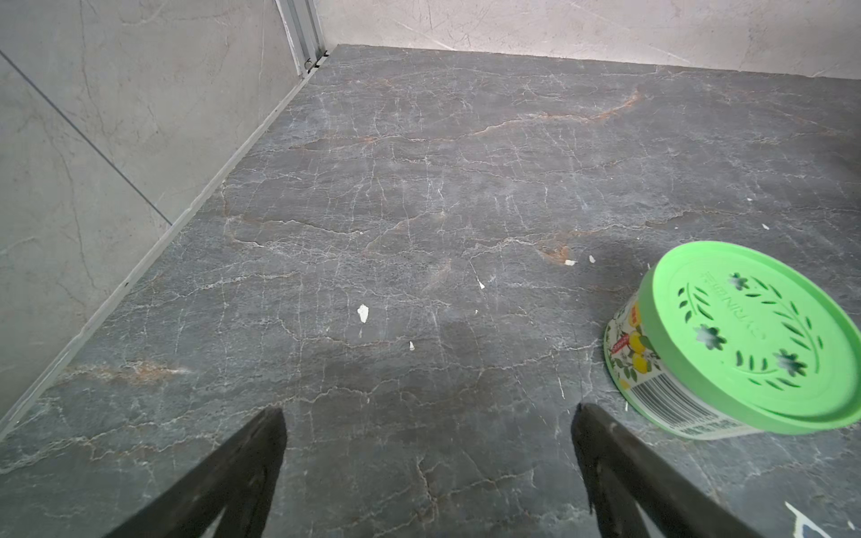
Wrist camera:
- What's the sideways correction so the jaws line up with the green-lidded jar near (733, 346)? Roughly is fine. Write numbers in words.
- Eleven centimetres right
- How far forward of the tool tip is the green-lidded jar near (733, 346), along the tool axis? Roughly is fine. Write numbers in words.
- Two centimetres
